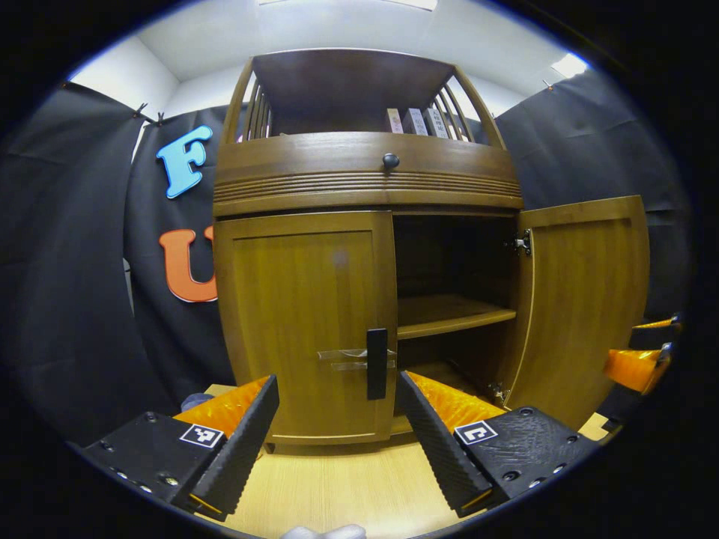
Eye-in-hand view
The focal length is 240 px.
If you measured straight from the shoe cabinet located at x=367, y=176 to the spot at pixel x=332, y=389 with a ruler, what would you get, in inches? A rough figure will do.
15 in

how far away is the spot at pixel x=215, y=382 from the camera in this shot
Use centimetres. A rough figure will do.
69 cm

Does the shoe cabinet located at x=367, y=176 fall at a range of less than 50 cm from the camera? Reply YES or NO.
YES

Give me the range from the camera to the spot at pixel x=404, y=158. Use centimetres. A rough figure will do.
33 cm

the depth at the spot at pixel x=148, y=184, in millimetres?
585 mm

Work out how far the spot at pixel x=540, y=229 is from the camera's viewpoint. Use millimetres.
324 mm

